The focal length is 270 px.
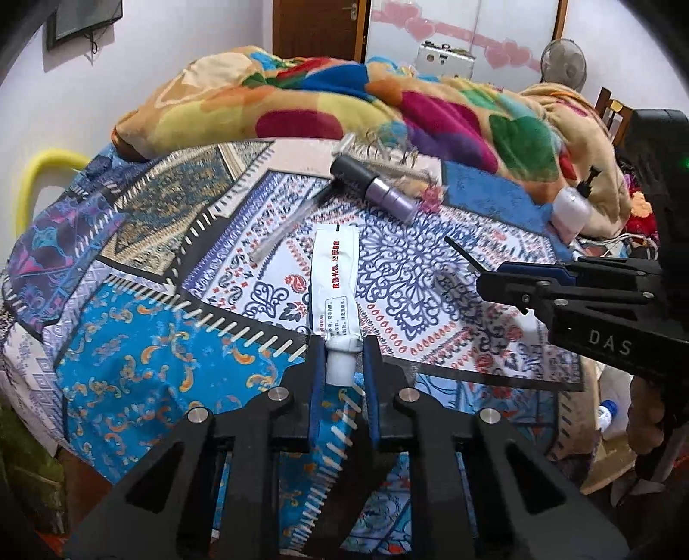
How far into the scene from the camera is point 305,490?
125mm

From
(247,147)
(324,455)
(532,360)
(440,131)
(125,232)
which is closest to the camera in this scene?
(324,455)

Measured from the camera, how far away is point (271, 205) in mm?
233

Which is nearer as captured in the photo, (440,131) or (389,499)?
(389,499)

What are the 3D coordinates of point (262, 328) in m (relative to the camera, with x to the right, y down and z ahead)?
(-0.053, 0.032, 0.161)

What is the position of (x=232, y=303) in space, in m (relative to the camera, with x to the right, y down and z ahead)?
(-0.078, 0.017, 0.170)

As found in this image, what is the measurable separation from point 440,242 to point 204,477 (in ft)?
0.727

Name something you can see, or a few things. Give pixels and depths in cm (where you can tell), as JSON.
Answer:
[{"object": "flattened white tube", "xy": [333, 284], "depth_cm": 14.5}, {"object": "clear stick", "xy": [284, 228]}]

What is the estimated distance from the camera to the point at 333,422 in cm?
12.9

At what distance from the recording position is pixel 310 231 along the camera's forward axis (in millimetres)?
214

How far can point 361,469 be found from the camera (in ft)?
0.404

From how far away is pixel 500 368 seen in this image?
0.149 m

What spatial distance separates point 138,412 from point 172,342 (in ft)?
0.208

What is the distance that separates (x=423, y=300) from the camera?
0.180 m

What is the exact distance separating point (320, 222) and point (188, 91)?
50.7cm

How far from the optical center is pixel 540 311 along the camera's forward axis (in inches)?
4.00

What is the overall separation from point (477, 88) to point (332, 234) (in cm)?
49.9

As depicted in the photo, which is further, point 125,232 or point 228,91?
point 228,91
